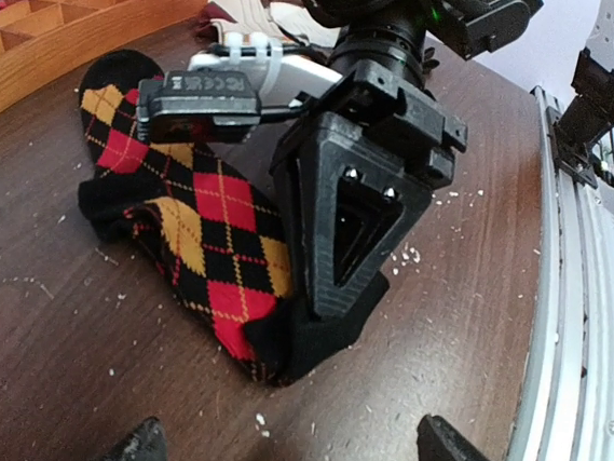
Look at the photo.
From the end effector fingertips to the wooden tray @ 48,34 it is 14.3 in.
